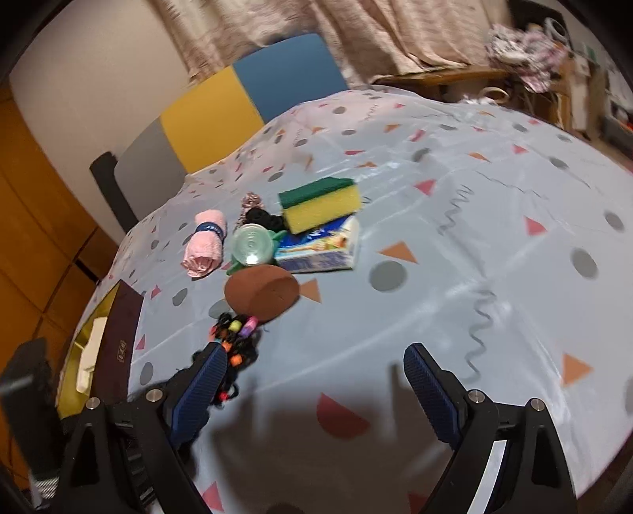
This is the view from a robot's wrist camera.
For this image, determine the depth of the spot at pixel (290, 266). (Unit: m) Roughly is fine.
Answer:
Somewhere near 0.22 m.
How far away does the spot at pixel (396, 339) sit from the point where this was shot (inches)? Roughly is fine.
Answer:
About 6 in from the camera.
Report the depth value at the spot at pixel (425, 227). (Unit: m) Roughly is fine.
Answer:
Close to 0.20 m.
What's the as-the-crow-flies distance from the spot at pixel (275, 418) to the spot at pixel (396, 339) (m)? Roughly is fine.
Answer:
roughly 0.10 m
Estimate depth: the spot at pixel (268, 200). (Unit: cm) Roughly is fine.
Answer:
Roughly 36 cm.
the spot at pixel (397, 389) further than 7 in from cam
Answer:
nope
